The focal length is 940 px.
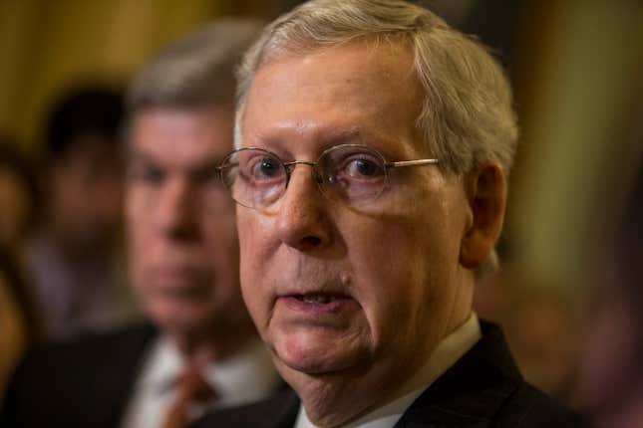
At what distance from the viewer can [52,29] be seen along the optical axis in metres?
7.72

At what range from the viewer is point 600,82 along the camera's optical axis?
311 inches

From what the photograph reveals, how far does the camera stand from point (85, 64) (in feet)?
24.8

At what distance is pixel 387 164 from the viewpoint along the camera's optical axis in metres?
2.04

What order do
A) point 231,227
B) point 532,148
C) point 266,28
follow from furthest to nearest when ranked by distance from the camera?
point 532,148
point 231,227
point 266,28

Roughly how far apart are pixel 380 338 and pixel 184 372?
1738 mm

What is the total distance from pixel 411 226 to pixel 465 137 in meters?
0.26

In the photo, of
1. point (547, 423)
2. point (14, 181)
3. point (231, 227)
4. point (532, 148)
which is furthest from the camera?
point (532, 148)

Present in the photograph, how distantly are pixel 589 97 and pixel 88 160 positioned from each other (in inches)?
173

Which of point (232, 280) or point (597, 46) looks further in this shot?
point (597, 46)

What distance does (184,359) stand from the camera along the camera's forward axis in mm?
3668

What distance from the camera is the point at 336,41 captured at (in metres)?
2.11

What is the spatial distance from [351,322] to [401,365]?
0.50 ft

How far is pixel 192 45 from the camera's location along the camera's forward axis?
3.73m

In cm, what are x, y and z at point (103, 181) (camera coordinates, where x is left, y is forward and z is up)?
(129, 558, 19)

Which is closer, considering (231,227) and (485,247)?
(485,247)

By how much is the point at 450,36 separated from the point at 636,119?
231 inches

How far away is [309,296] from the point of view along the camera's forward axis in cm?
206

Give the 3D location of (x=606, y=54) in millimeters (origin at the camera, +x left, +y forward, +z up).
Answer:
(-2392, 7906, 1342)

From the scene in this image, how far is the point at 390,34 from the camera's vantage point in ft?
6.99

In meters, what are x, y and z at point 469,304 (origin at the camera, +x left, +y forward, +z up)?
(-0.35, 2.25, -0.22)

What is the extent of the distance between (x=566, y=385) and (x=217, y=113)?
1771mm

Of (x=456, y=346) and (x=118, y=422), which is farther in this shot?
(x=118, y=422)
